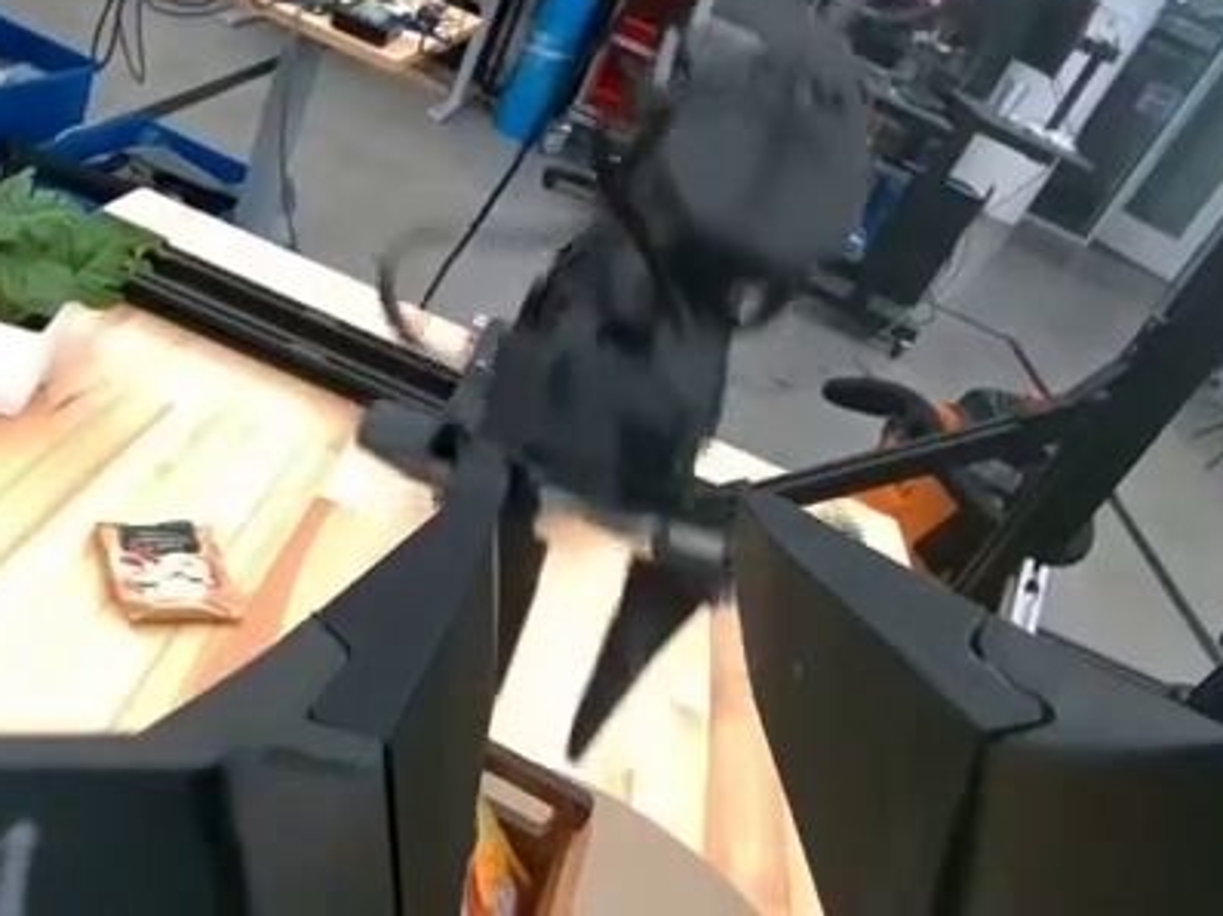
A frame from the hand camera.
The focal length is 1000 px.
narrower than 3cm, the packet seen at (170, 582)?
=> no
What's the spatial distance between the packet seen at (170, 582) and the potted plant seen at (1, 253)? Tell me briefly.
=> It comes to 19.6cm.
